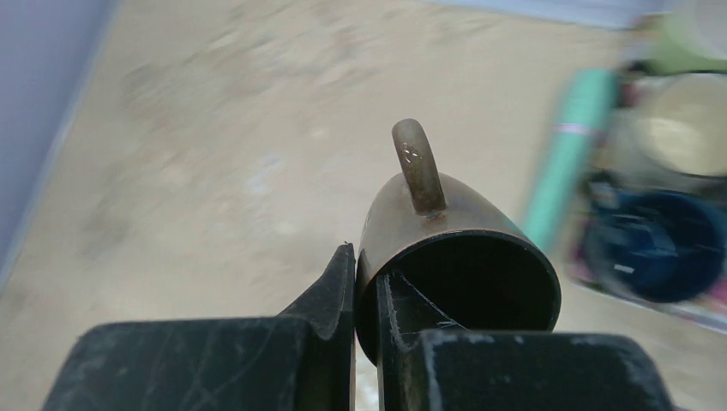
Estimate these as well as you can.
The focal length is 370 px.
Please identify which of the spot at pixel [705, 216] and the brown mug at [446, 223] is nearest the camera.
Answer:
The brown mug at [446, 223].
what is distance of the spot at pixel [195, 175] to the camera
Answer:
495 millimetres.
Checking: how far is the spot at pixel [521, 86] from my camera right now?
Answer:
414 millimetres.
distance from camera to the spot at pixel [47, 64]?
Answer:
564 millimetres.
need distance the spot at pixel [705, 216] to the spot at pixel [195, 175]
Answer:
538 millimetres.
